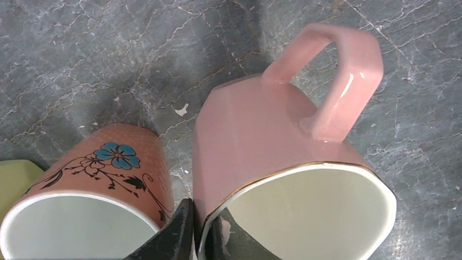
Input: Which side of the orange mug at (x=110, y=223), right or left, should a spoon go if it must sit between the orange mug at (x=110, y=223) and the pale pink cup at (x=280, y=171) in the picture?
Output: right
Input: If the photo is revealed on screen with a downward wipe, which of the orange mug at (x=110, y=223) or the pale pink cup at (x=280, y=171) shows up first?
Output: the pale pink cup
Input: After rotating the photo 90 degrees counterclockwise, is the pale pink cup at (x=280, y=171) lower or higher than the orange mug at (x=110, y=223)?
Output: higher
Input: If the orange mug at (x=110, y=223) and the pale pink cup at (x=280, y=171) swapped places, would the orange mug at (x=110, y=223) look bigger to the camera afterward?
Output: yes
